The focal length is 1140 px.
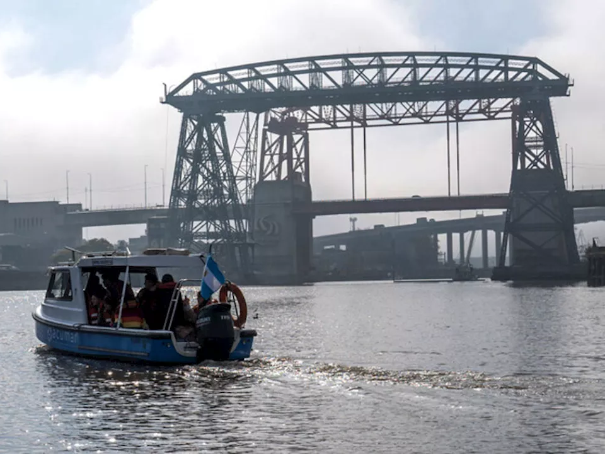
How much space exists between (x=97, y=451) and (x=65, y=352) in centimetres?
1566

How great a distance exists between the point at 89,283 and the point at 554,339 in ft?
58.6

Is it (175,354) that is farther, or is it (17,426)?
(175,354)

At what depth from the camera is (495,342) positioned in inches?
1611

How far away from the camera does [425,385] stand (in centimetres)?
2612

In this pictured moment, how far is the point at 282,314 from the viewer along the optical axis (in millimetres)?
64036

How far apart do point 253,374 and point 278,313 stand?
3703 centimetres

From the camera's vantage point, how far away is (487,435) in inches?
789

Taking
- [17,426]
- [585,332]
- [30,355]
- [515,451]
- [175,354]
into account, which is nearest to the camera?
[515,451]

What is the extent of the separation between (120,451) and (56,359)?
51.7 ft

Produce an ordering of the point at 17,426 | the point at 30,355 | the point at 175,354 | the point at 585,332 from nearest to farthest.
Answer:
the point at 17,426, the point at 175,354, the point at 30,355, the point at 585,332

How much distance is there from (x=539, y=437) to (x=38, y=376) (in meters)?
15.5

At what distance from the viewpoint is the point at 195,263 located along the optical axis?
101ft

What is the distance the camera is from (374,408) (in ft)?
76.0

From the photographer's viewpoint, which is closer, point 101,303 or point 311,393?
point 311,393

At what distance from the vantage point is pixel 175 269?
36.7 meters

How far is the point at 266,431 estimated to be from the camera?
2080 centimetres

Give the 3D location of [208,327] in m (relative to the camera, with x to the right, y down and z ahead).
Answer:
(-2.37, 2.54, 28.80)

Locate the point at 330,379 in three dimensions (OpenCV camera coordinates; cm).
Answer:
(69, 376, 2790)

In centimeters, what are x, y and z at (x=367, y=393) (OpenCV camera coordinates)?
(145, 371, 2524)

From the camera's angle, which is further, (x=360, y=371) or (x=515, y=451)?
(x=360, y=371)

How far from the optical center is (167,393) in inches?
1014

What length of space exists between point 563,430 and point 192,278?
1391 centimetres
